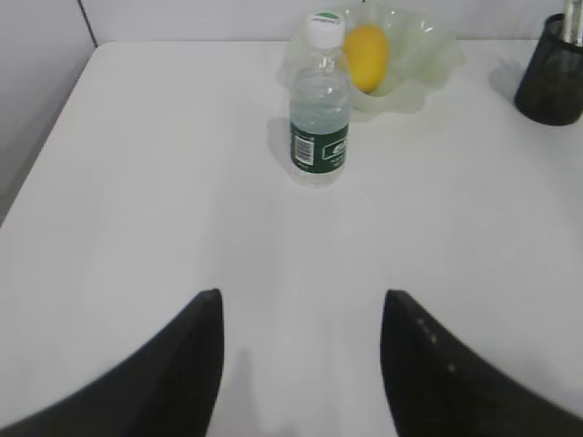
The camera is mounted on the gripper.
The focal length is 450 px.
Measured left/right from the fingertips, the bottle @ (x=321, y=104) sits 0.02 metres right.
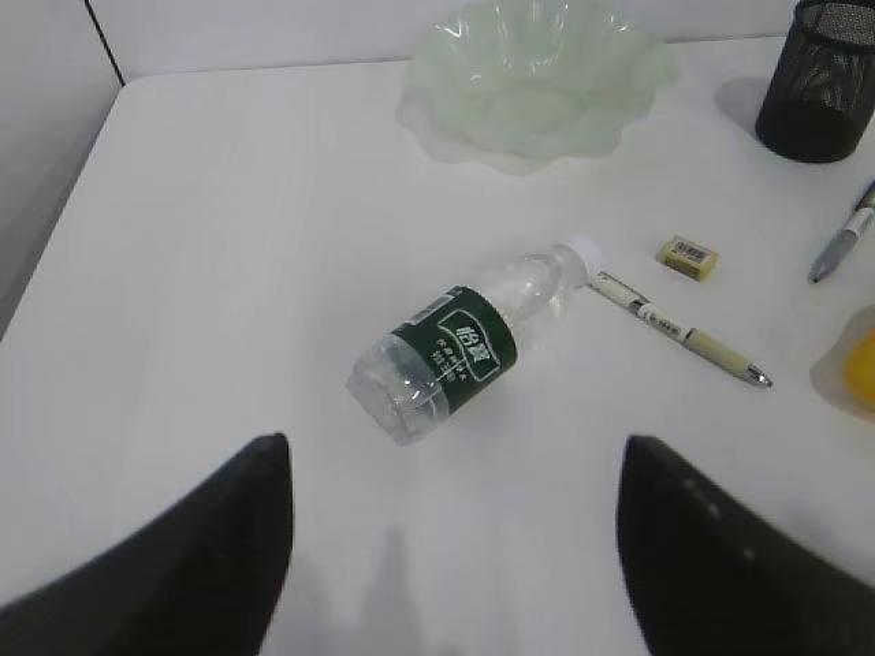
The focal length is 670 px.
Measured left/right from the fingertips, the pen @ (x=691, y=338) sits 0.15 metres right.
